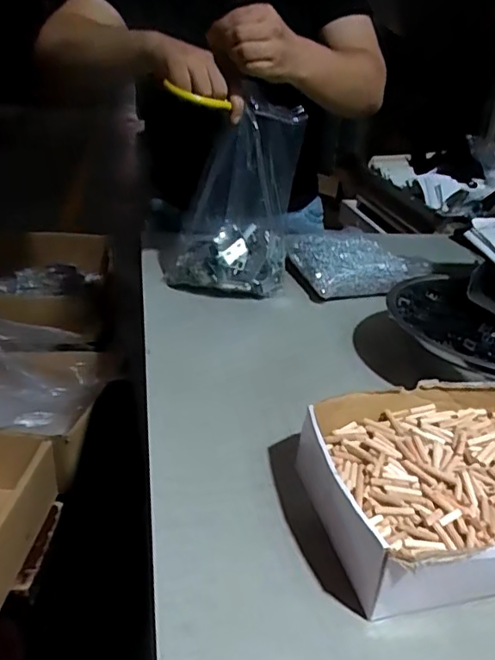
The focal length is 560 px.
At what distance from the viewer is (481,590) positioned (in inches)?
15.48

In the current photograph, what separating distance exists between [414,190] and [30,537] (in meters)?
1.14

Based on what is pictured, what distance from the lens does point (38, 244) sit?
1.25 m

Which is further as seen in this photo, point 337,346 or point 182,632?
point 337,346

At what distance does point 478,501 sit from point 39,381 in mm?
769

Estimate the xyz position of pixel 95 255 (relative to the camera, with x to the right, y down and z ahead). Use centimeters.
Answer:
(-35.3, -17.3, 132.2)

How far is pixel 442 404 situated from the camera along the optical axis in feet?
1.74

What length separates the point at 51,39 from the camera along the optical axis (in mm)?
779

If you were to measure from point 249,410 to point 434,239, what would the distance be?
0.65 m

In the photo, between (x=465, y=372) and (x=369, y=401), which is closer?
(x=369, y=401)

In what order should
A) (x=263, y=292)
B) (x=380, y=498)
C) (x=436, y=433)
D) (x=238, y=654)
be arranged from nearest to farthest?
(x=238, y=654) → (x=380, y=498) → (x=436, y=433) → (x=263, y=292)

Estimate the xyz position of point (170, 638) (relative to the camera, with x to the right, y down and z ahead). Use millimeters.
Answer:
(-49, 195, 355)

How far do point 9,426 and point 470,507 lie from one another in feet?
2.32

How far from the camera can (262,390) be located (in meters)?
0.59

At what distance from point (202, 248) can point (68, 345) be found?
39.9cm

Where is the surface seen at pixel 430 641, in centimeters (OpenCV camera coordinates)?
(11.8, 20.1, 36.1)

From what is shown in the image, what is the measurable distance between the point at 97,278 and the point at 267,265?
508 millimetres

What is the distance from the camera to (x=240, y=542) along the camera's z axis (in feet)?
1.45

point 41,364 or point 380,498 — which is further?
point 41,364

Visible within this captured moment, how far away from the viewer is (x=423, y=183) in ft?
4.48

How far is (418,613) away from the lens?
0.38m

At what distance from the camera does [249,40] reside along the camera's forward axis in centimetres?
65.2

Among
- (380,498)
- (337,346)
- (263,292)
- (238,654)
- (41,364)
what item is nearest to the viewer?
(238,654)
